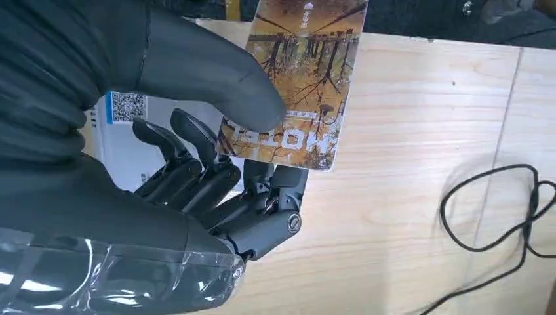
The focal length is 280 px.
**Work out how far the surface at (142, 174) is from the sensor at (128, 141). (in millimetres) Format: JSON**
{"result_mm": 26}

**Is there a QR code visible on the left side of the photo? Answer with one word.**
Yes

**What distance separates the surface at (242, 32) from the surface at (111, 136), in millimetres? Format: JSON**
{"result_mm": 116}

**Is the surface at (294, 174) further away from the camera than the surface at (242, 32)? Format: JSON**
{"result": false}

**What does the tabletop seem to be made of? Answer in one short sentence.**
It seems to be made of light-coloured wood.

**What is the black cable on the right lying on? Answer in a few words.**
A pale work table

**How far off is the sensor at (128, 141) from whoever took this picture, in millimetres? Format: JSON**
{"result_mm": 192}

